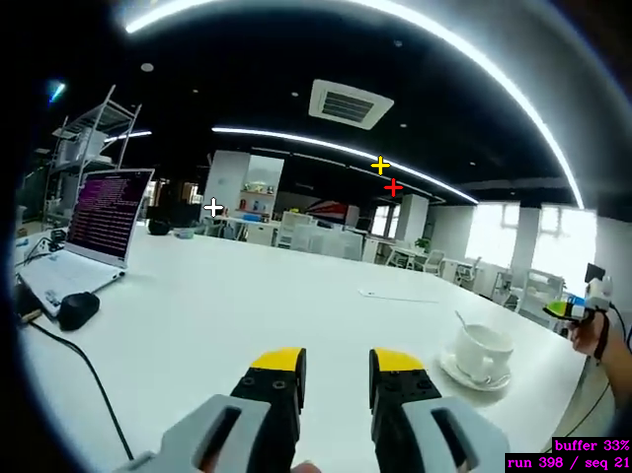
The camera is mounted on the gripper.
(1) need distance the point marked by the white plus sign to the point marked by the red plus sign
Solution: 4.9m
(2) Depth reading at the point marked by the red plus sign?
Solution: 5.6m
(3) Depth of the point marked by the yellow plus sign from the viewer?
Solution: 4.6m
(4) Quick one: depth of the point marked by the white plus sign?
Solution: 4.7m
